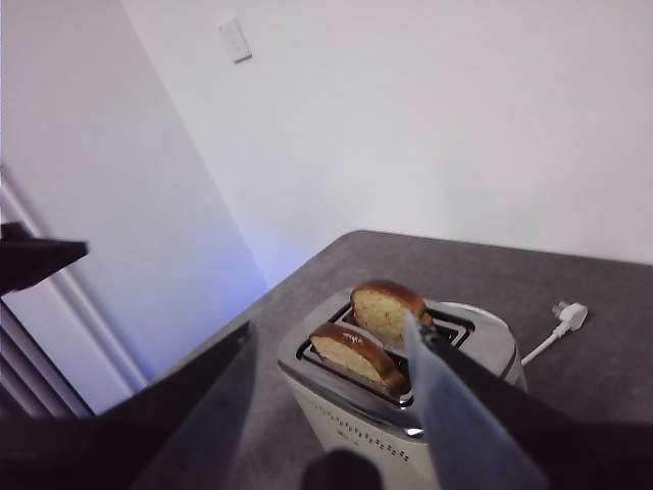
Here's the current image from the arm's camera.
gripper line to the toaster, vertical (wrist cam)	22.1 centimetres down
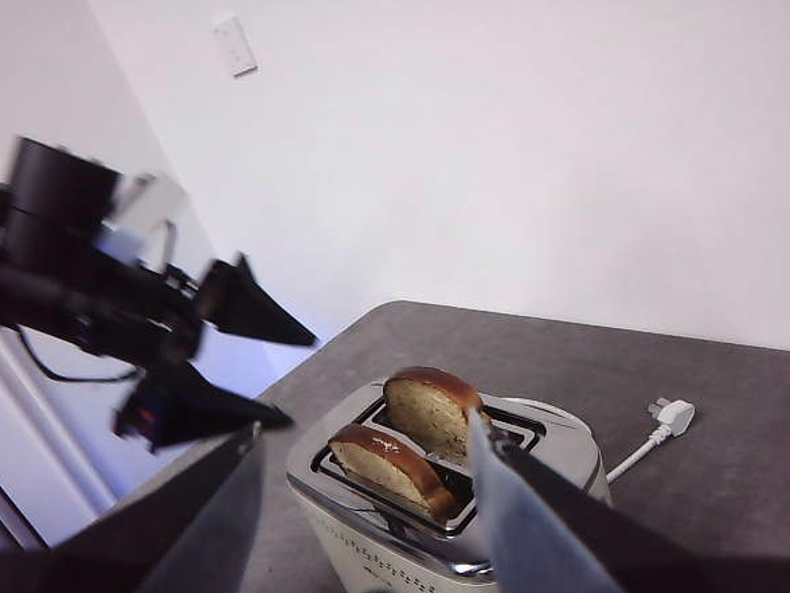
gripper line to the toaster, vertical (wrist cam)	22.1 centimetres down
